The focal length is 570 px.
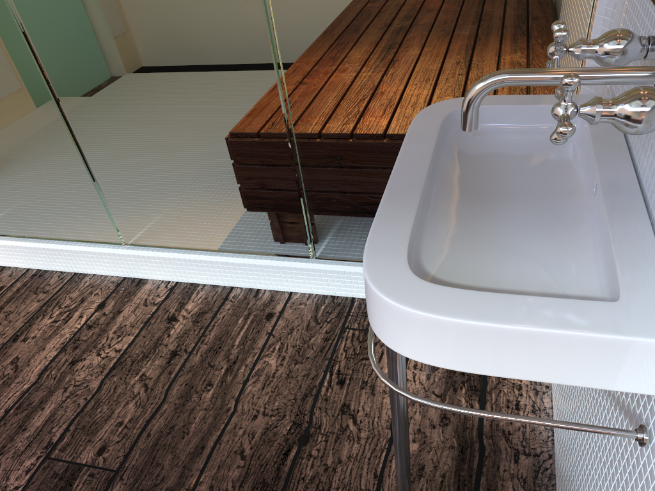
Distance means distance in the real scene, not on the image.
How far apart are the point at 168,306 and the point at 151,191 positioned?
39cm

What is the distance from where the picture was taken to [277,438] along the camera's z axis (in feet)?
4.72

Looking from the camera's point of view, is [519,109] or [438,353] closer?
[438,353]

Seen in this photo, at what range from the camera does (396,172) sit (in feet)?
2.79

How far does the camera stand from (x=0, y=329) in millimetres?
1894

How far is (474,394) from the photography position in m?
1.48

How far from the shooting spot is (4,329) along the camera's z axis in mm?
1892

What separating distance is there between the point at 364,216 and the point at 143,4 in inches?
30.6

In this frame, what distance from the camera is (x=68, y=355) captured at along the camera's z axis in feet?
5.77

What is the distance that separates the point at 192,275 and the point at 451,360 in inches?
57.4

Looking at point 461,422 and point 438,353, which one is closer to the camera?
point 438,353

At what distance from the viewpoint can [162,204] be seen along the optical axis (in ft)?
5.87

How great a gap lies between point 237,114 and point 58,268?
107 centimetres

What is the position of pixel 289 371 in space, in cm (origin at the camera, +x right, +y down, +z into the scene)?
(-11, 29, 161)

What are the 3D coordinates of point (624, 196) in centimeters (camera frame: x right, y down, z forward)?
(38, -9, 73)

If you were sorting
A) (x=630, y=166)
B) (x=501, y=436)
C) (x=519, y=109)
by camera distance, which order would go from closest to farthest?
1. (x=630, y=166)
2. (x=519, y=109)
3. (x=501, y=436)

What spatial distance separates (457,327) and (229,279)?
141 cm

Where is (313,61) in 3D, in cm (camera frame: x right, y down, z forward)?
(-3, -49, 135)

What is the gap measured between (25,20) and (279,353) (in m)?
1.12

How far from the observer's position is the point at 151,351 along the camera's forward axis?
68.2 inches

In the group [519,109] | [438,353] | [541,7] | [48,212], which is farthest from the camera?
[48,212]

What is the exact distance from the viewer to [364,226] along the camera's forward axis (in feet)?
5.40

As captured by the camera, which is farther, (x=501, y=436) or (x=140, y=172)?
(x=140, y=172)
